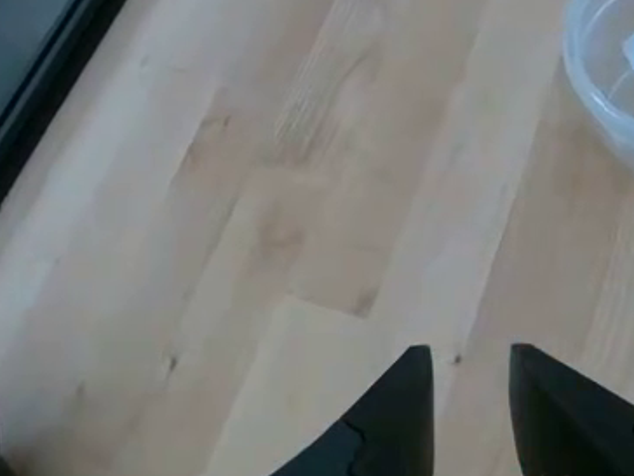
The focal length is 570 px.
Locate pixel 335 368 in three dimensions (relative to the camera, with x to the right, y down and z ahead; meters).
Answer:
(0.009, 0.058, 0.250)

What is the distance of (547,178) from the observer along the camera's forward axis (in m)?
0.247

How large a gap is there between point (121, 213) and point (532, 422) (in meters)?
0.294

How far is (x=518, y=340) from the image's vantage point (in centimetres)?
22.2

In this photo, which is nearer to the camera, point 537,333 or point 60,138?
point 537,333

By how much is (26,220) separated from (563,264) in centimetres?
30.7

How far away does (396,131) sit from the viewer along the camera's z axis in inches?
11.46

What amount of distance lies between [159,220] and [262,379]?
115 mm

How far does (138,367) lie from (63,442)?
0.049 meters

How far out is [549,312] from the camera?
222mm

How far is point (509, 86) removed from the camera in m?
0.276

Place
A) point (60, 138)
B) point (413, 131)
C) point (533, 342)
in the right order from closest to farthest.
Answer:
point (533, 342) < point (413, 131) < point (60, 138)

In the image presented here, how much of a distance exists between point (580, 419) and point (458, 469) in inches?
6.32

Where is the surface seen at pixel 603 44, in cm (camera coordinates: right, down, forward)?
(12.4, -8.5, 23.1)

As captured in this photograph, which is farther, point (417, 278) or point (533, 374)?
point (417, 278)

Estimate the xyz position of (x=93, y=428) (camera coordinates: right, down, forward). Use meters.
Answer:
(-0.105, 0.091, 0.286)

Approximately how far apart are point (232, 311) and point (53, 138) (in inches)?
7.43

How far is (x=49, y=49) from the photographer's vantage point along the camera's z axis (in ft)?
1.303

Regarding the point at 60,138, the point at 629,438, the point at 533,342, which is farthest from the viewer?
the point at 60,138

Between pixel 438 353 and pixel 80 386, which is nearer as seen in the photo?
pixel 438 353

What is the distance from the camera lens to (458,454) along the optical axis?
21.4 cm

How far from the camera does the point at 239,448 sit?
0.252 meters

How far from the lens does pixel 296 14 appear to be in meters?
0.356
